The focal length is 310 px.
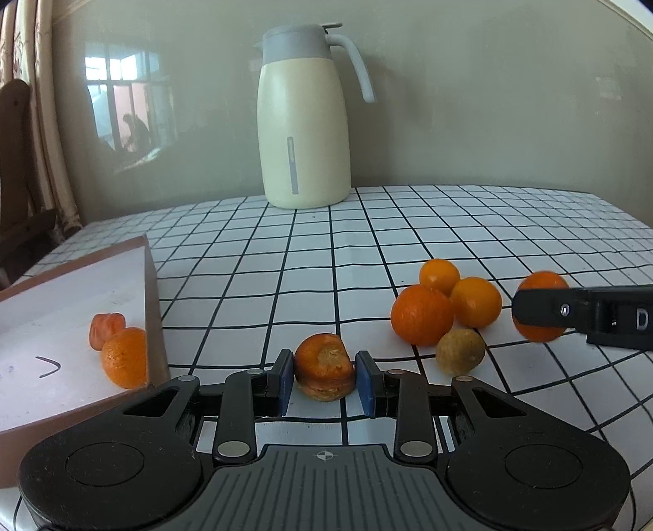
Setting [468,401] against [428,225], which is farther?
[428,225]

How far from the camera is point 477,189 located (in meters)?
0.50

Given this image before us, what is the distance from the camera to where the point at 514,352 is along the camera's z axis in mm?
169

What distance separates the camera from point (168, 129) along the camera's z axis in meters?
0.50

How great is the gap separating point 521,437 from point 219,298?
23.8 cm

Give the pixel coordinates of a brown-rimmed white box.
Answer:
(152, 313)

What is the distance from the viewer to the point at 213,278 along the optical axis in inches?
11.05

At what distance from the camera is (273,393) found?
97 mm

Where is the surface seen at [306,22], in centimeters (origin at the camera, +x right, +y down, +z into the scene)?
(-3.5, -42.4, 42.0)

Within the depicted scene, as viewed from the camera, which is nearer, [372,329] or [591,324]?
[591,324]

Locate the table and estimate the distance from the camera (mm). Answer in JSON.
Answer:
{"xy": [450, 229], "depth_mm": 345}

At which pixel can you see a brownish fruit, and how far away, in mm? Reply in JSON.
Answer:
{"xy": [459, 356], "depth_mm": 151}

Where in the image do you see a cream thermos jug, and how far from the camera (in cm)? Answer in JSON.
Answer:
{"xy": [304, 121], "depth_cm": 38.0}

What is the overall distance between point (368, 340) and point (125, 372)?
151 mm

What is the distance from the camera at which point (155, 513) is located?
0.114 feet

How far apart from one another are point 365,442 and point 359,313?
103mm

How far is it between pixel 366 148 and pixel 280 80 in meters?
0.21

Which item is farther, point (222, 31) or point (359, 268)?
point (222, 31)

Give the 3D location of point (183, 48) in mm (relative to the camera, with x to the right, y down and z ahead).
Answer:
(-261, -407, 429)

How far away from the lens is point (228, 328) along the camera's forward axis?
0.21 meters

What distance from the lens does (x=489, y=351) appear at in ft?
0.57
